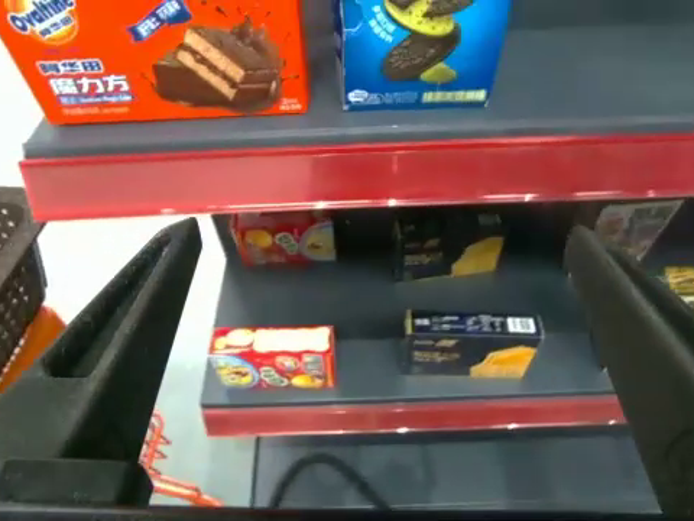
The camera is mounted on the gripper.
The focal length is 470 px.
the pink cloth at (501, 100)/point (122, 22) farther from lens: Not in this picture.
pixel of the dark blue box: (473, 343)
red-and-yellow box (x, y): (272, 359)
